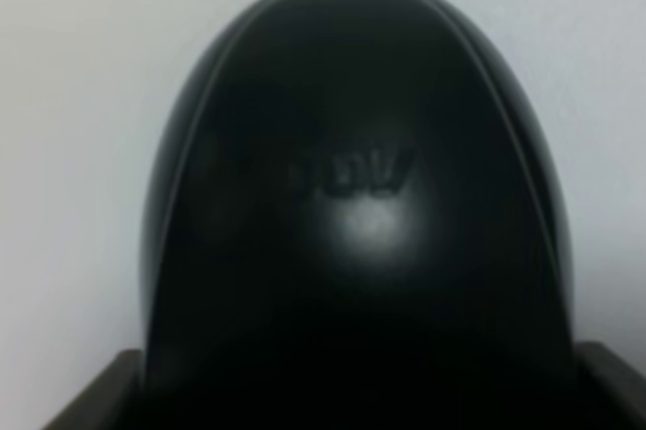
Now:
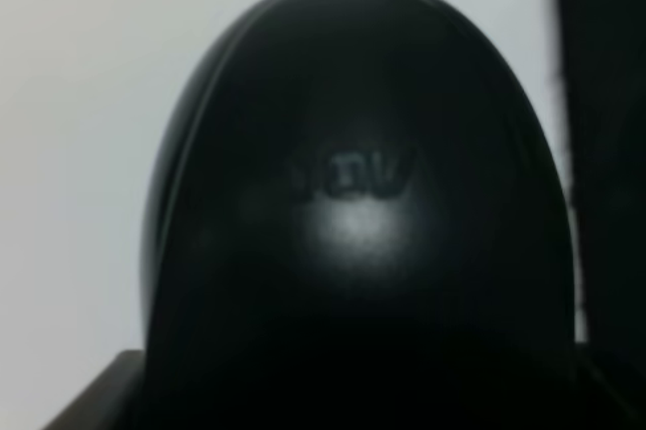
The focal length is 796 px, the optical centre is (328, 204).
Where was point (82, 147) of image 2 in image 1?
[32, 147]
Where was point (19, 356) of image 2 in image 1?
out of view
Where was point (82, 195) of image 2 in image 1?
[22, 215]
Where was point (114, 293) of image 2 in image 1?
[46, 356]
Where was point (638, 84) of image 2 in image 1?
out of view
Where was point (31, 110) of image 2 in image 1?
out of view
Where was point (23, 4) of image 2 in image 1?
out of view
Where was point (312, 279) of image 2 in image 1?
moved
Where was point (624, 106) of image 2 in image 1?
out of view
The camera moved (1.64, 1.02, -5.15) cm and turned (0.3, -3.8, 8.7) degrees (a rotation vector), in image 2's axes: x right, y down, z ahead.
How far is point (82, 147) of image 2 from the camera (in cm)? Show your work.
Same point in image 1: (32, 147)
Lens distortion: small
With the camera's turn undone = (32, 147) rotated by (-0.3, 3.8, -8.7) degrees = (86, 193)
Disparity in y = 193 - 147 = 46 px
Pixels from centre = 193 - 204 = -11 px
Depth = (focal length × move down - pixels from centre × move ahead) / disparity = (796 × 1.02 - (-11) × (-5.15)) / 46 = (811.92 - 56.65) / 46 = 755.27 / 46 = 16.4 cm
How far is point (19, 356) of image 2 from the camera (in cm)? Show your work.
Same point in image 1: out of view, so can't triangulate
Depth by eye ≈ 18.6 cm
